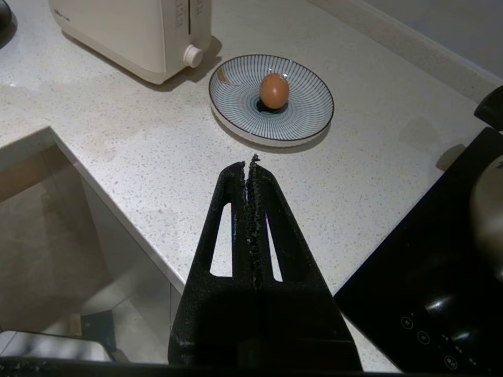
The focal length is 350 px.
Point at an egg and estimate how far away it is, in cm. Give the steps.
Position in the image: (273, 84)
Opposite edges: (274, 73), (274, 109)
Span in pixels = 109 - 73 = 36 px
Physical span ≈ 5.0 cm
Depth = focal length · physical span / span in pixels = 350 · 5.0 / 36 = 48.6 cm
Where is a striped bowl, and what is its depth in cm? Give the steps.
Position in the image: (289, 126)
Opposite edges: (209, 85), (332, 116)
Span in pixels = √((332 - 209)² + (116 - 85)²) = 127 px
Physical span ≈ 18.0 cm
Depth = focal length · physical span / span in pixels = 350 · 18.0 / 127 = 49.6 cm
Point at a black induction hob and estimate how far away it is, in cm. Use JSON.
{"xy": [422, 299], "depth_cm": 36.4}
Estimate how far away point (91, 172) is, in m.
0.42
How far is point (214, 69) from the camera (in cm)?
55.9
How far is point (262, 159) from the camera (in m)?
0.47
